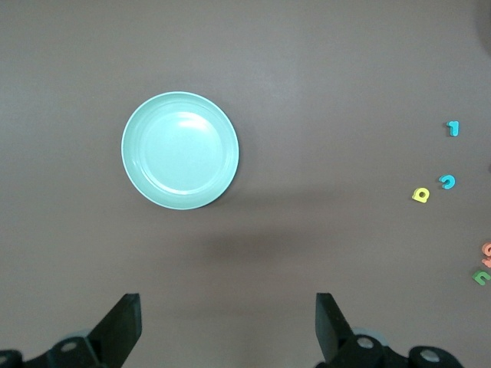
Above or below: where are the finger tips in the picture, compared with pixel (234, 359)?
above
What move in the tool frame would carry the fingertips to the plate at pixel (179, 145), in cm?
left by 10.8 centimeters, up by 10.4 centimeters and forward by 36.1 centimeters
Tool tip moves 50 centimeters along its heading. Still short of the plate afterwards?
no
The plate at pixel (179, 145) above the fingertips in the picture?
yes
